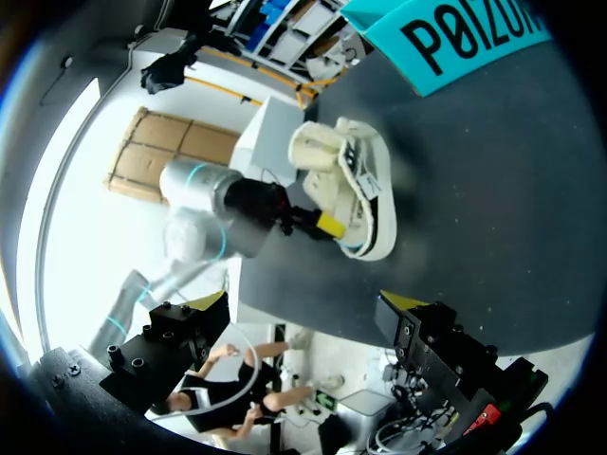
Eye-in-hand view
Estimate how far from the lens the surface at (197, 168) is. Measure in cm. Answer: 32.8
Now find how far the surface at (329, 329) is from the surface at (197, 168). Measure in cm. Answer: 38.0
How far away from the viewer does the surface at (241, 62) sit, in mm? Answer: 1456
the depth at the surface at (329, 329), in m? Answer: 0.322
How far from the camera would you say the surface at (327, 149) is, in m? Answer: 0.302
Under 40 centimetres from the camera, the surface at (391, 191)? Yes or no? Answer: yes
